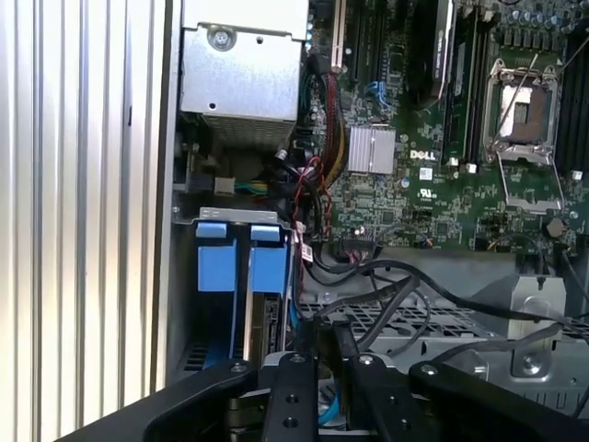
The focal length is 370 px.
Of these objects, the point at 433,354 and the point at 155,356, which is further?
the point at 433,354

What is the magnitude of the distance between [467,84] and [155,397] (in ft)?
1.158

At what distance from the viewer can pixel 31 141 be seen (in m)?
0.334

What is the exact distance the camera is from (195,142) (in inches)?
8.74

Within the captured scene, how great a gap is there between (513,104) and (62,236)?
45.9 centimetres

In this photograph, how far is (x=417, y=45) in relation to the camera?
319mm

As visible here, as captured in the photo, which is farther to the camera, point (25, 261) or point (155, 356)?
point (25, 261)

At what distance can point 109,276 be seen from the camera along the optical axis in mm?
354

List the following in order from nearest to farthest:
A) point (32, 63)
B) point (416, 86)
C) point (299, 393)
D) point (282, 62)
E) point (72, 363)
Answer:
point (299, 393)
point (282, 62)
point (416, 86)
point (32, 63)
point (72, 363)

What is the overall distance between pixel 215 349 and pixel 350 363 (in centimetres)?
20.1

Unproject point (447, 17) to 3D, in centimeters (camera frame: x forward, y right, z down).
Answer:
(27.8, 11.9, -16.1)

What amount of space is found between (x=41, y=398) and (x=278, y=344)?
286mm

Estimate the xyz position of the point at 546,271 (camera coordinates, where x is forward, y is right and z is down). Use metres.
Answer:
(0.380, 0.266, 0.048)

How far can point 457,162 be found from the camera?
1.122 feet

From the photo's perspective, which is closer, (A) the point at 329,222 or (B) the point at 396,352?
(B) the point at 396,352

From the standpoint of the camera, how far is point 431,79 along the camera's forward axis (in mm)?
285

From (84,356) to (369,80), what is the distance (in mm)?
385

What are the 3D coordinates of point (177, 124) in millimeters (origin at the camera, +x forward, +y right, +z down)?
(192, -62, -53)

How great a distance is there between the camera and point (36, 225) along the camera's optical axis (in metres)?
0.340

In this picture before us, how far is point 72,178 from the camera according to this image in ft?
1.121

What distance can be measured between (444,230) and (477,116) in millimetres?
112

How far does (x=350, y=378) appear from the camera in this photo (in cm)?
10.8

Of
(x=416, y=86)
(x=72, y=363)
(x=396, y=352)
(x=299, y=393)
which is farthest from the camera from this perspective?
(x=72, y=363)
